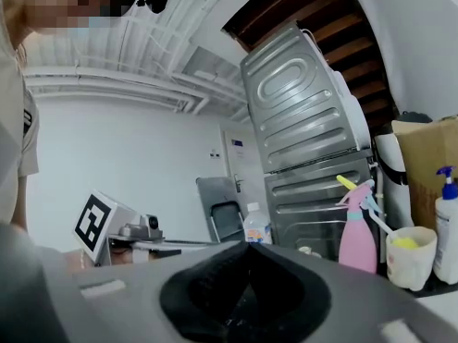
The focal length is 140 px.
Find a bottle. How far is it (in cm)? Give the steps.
Pixel: (257, 223)
Edge pixels: (243, 223), (268, 223)
Apparent size = 268 − 243 = 25 px
Actual size ≈ 6.4 cm
Distance from the camera = focal length × actual size ÷ apparent size = 140 × 6.4 ÷ 25 = 35.8 cm
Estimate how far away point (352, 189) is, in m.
0.28
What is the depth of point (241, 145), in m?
2.80
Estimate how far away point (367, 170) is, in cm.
43.3
